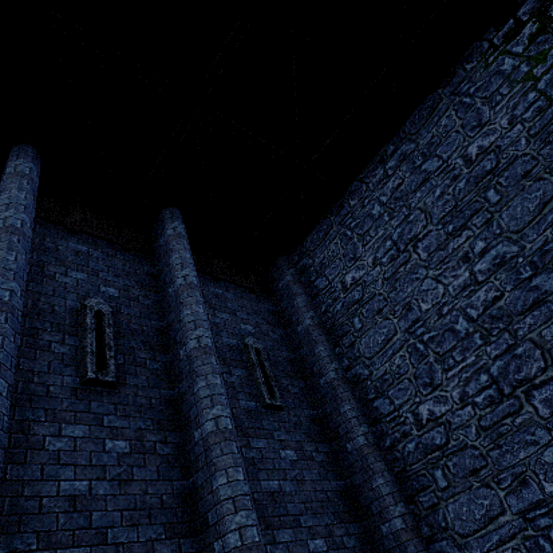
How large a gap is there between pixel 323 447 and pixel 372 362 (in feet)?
6.48

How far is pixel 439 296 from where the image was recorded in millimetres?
8062

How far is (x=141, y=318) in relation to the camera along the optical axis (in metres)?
7.64

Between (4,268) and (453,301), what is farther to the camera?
(453,301)

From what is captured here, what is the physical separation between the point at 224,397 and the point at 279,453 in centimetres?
187

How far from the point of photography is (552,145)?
7398mm

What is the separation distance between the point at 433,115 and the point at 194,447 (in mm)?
8156

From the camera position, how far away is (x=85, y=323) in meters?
6.65

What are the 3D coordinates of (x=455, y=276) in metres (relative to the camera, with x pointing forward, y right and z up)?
(7.95, 3.24, -0.03)

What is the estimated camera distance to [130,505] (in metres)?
5.13

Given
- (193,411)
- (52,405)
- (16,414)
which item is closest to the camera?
(16,414)

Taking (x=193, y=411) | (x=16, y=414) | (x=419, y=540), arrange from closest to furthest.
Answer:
1. (x=16, y=414)
2. (x=193, y=411)
3. (x=419, y=540)

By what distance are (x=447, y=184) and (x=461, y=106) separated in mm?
1667

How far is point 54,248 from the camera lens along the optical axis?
752 cm

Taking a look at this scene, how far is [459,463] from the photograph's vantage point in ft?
22.5

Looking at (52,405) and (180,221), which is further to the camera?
(180,221)

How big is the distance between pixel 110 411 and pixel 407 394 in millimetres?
5214

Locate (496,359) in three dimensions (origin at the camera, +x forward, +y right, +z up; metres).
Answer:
(6.98, 3.51, -1.36)

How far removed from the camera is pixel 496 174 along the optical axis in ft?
26.2

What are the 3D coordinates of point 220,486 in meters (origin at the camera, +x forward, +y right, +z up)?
(5.35, -0.74, -2.74)

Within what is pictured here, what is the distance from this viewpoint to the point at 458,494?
6.74m

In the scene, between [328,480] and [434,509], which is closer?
[434,509]

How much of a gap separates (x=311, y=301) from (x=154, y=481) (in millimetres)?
5960
